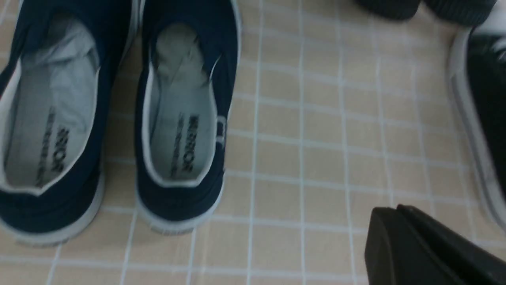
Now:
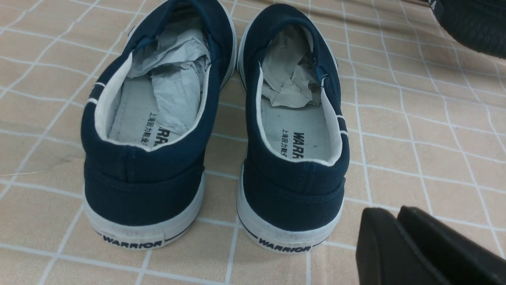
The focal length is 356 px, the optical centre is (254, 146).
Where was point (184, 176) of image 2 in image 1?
[78, 195]
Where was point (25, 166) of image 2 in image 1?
out of view
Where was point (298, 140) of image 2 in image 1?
[192, 126]
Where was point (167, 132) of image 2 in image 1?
[66, 131]
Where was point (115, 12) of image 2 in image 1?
out of view
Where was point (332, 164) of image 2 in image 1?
[198, 183]
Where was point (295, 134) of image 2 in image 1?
[191, 118]
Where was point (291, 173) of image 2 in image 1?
[166, 190]
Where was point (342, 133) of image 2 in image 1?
[217, 142]
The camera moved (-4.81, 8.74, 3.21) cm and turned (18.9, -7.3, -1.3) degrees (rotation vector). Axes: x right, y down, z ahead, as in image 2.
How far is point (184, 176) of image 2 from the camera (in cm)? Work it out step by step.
In image 1: (78, 195)
Lens distortion: small
Corrected for the turn = (78, 195) rotated by (-18.9, 7.3, 1.3) degrees = (115, 315)
Shift in y = 315 - 176 = 139 px
Pixels from centre = 315 - 146 = 169 px
Depth = (focal length * move down - pixels from centre * move ahead) / shift = (356 * 8.74 - 169 * 3.21) / 139 = (3111.44 - 542.49) / 139 = 2568.95 / 139 = 18.5 cm
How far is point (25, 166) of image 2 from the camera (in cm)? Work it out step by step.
In image 1: out of view, so can't triangulate
Estimated depth ≈ 23.5 cm
